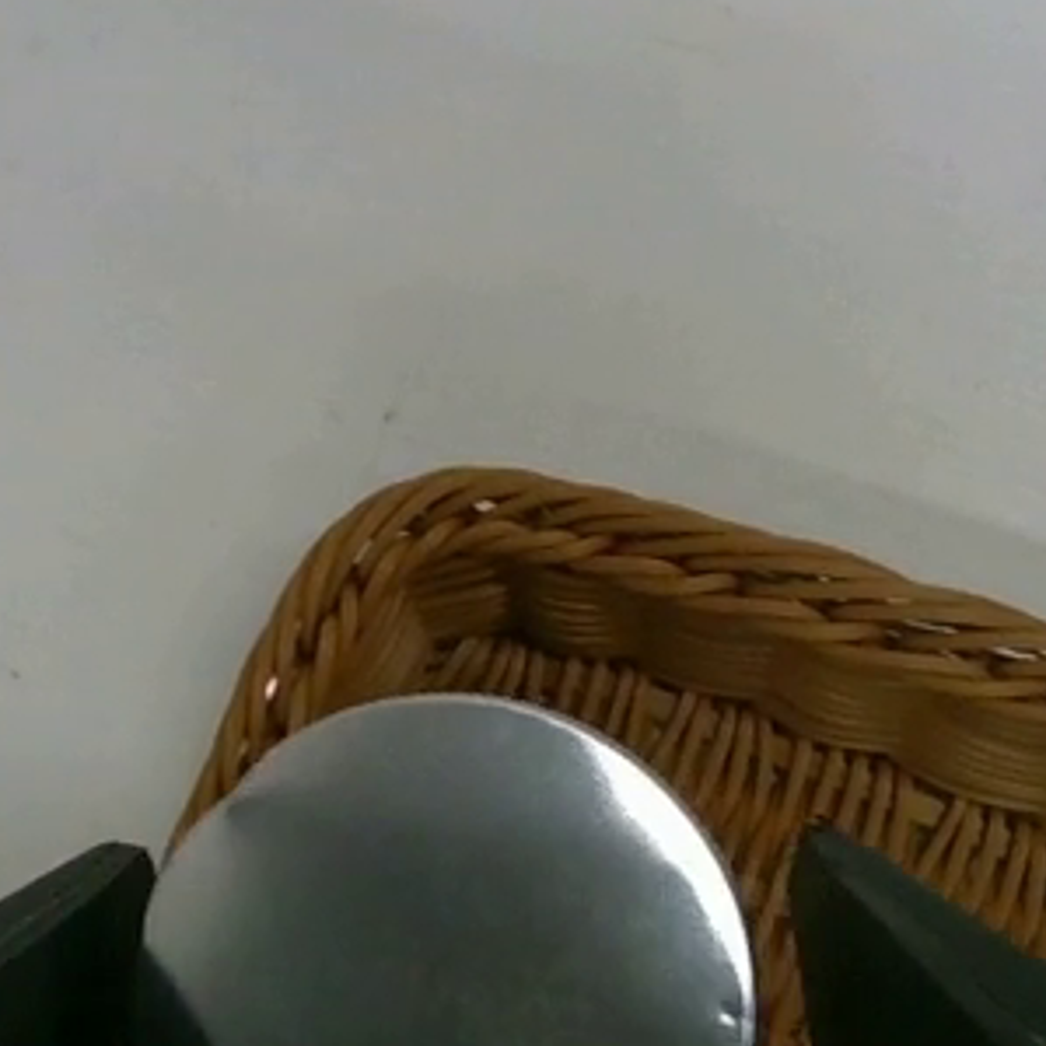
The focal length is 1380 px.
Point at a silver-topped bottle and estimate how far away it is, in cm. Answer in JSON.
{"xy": [442, 1016], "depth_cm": 12.3}
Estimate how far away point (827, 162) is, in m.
0.311
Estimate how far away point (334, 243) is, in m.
0.314
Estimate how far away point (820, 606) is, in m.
0.231
